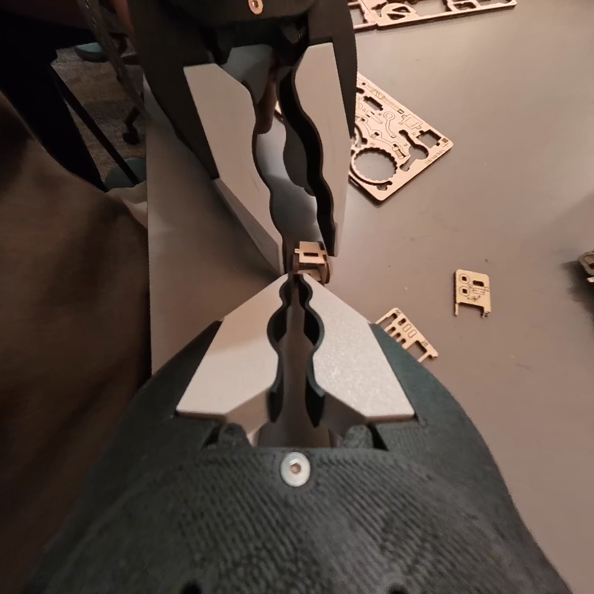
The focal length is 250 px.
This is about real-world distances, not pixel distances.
distance the point at [334, 71] to the point at [528, 257]:
17.6 cm
far object the point at [339, 211] vs the point at [437, 279]:
The point at [437, 279]
the point at [334, 71] depth from viewpoint:
12.0 cm
